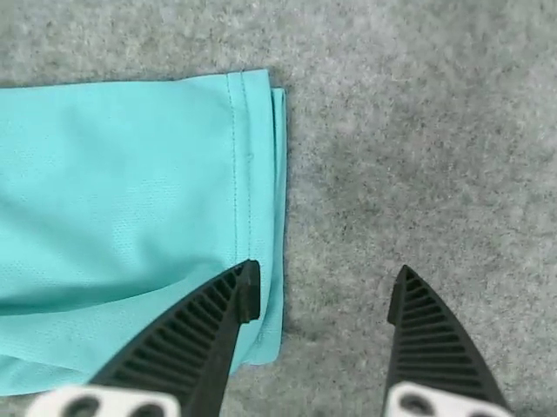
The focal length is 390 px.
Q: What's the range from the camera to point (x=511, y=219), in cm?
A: 20.3 cm
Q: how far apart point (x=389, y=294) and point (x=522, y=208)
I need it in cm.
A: 8.2 cm
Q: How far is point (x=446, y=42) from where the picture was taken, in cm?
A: 19.0 cm
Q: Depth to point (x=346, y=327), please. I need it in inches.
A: 7.8 in
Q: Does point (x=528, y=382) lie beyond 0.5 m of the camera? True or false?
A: False
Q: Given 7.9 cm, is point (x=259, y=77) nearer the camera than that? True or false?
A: False
